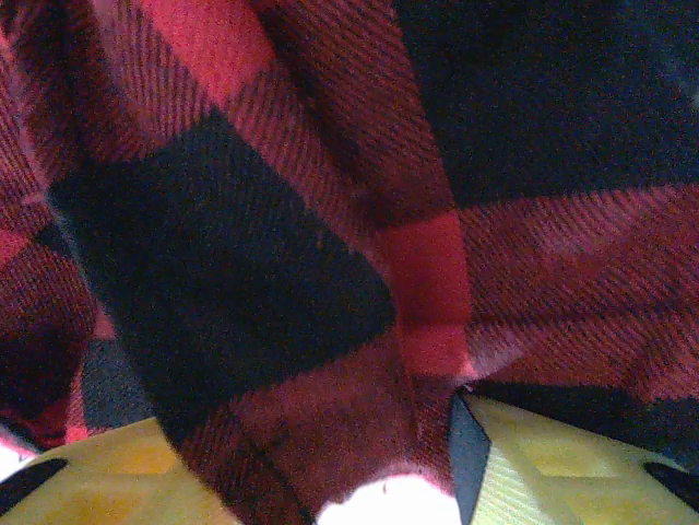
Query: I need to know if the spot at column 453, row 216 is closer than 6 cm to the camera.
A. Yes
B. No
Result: B
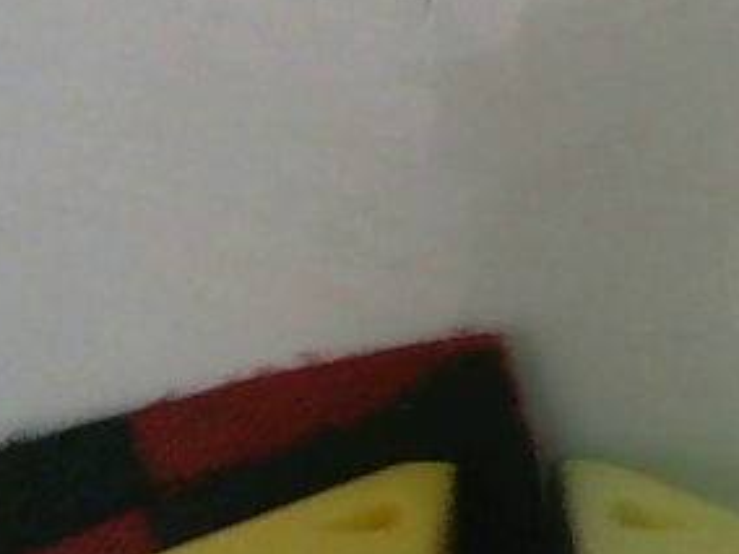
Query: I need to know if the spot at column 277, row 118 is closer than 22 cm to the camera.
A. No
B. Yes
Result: B
